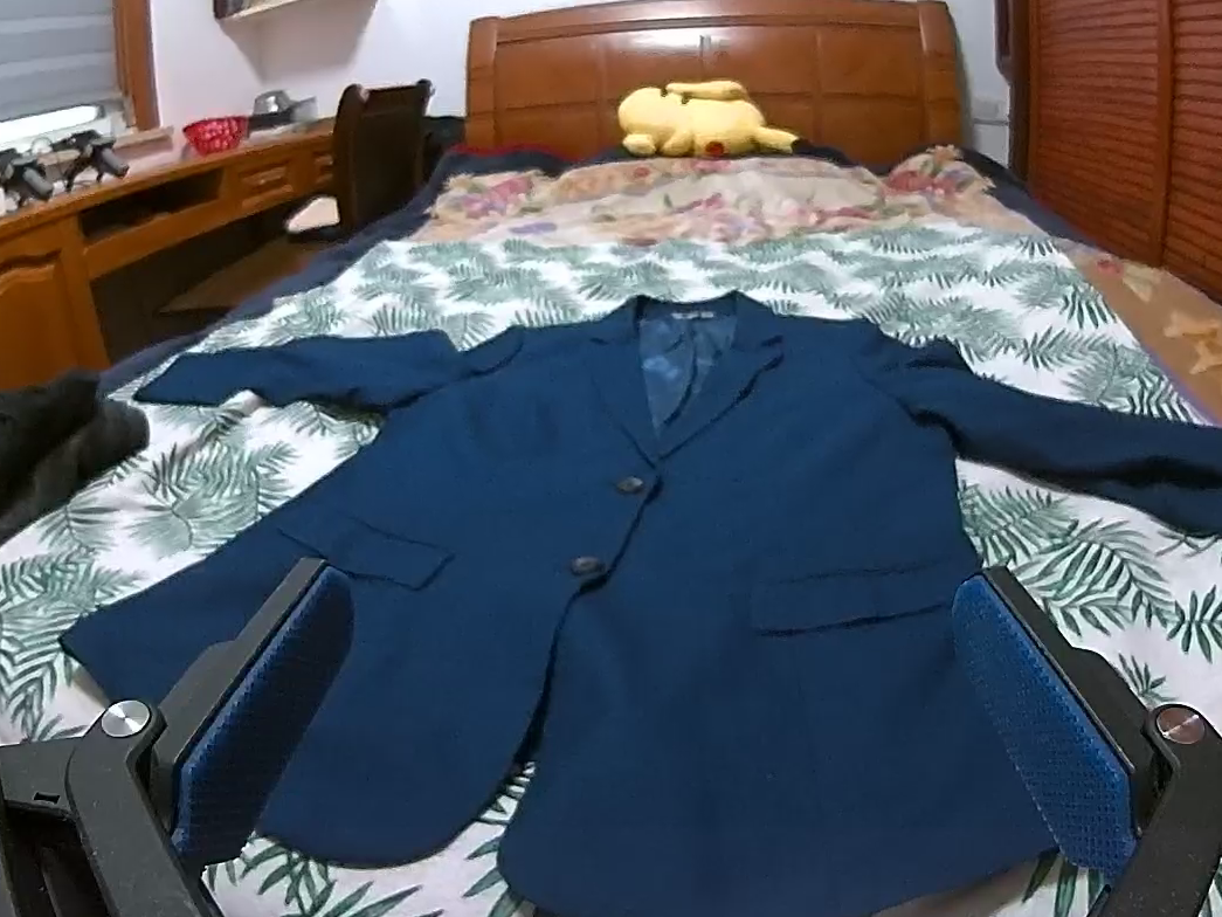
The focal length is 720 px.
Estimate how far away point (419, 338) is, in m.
0.750
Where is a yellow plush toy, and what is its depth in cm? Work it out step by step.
Pixel: (710, 119)
Edges: (619, 122), (763, 117)
Span in pixels = sqrt((763 - 619)**2 + (122 - 117)**2) = 144 px
True span ~ 38.2 cm
Distance from the camera = focal length * true span / span in pixels = 720 * 38.2 / 144 = 191.0 cm
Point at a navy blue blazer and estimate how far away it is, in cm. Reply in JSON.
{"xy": [704, 615], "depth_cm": 37.1}
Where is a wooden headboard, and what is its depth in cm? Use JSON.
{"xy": [853, 71], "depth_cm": 190.5}
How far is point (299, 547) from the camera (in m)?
0.427
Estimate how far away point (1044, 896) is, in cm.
18.1
